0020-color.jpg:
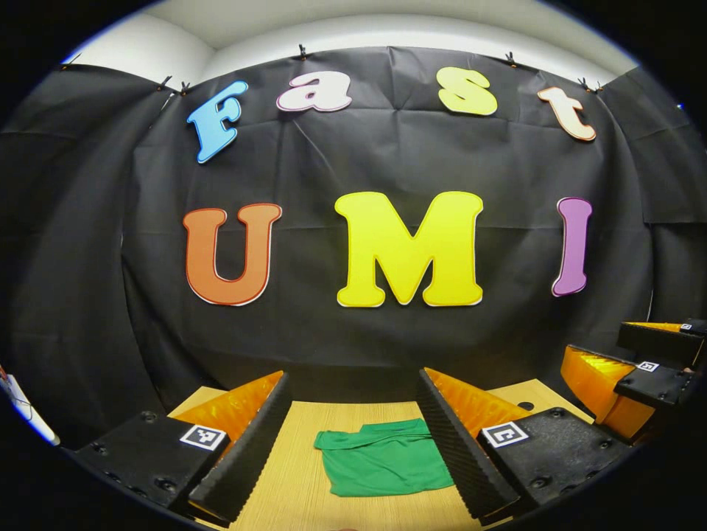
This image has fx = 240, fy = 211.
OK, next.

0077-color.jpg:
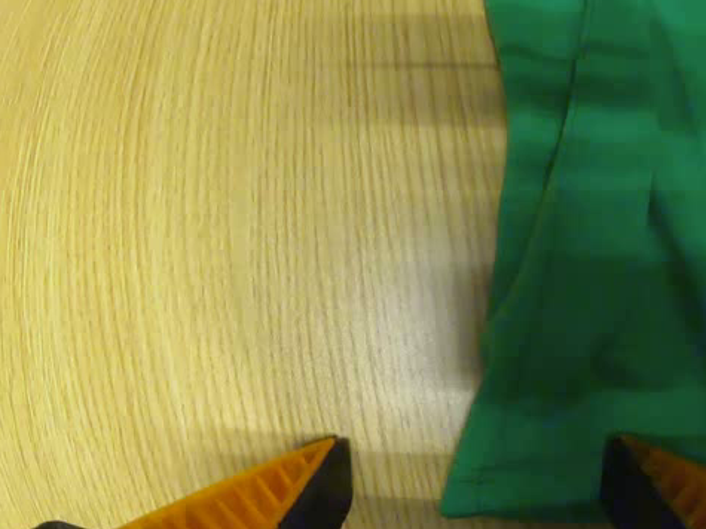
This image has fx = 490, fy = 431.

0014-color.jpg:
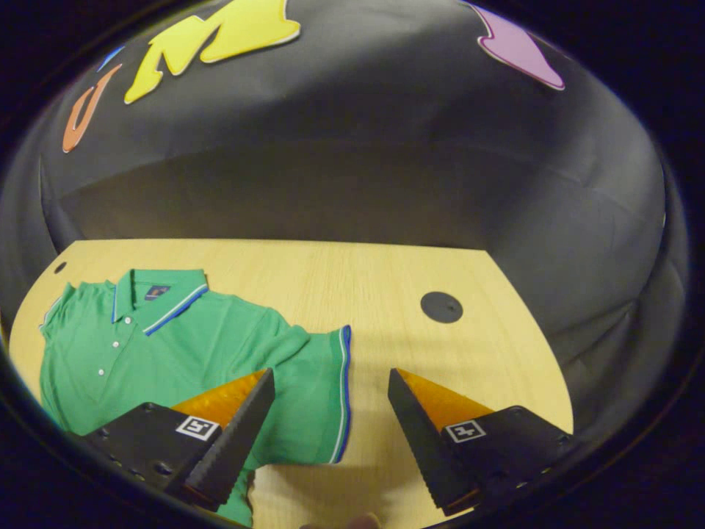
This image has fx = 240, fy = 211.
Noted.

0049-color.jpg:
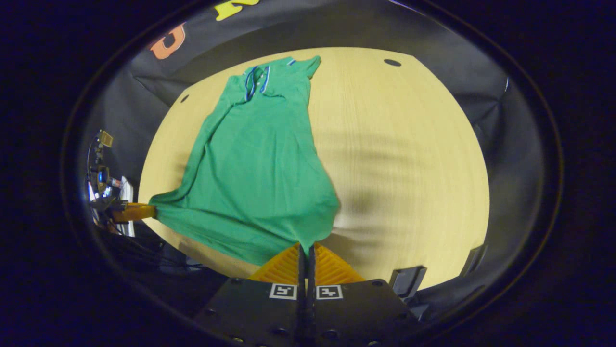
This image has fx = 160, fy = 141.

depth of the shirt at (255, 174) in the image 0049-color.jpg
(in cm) approximately 24.0 centimetres
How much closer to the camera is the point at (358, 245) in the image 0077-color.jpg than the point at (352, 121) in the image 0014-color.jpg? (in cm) 6.1 centimetres
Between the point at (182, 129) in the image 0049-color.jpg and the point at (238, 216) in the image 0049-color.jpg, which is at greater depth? the point at (182, 129) in the image 0049-color.jpg
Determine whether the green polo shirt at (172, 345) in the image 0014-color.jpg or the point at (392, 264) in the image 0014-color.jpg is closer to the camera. the green polo shirt at (172, 345) in the image 0014-color.jpg
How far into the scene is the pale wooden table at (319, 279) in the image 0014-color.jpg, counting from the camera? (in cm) approximately 29.8 centimetres
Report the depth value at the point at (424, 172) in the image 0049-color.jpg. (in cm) approximately 19.3 centimetres
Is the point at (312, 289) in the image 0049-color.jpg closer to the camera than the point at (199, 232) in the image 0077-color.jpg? yes
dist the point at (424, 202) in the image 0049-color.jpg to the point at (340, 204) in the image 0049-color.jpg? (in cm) approximately 13.3 centimetres
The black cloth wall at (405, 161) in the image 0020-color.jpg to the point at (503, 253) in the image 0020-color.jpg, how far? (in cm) approximately 32.9 centimetres
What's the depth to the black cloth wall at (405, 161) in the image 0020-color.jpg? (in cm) approximately 45.4 centimetres
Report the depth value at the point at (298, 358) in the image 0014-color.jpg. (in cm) approximately 19.8 centimetres
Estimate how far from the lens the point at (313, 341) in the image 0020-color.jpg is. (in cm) approximately 50.1 centimetres
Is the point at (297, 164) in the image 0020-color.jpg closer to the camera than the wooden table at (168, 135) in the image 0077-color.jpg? no
